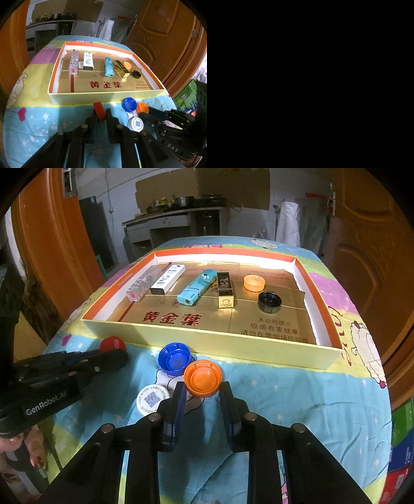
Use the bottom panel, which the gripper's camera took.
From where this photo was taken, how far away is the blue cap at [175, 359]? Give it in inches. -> approx. 5.8 inches
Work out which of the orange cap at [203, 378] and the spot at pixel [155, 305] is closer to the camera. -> the orange cap at [203, 378]
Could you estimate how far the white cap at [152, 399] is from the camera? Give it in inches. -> approx. 4.6 inches
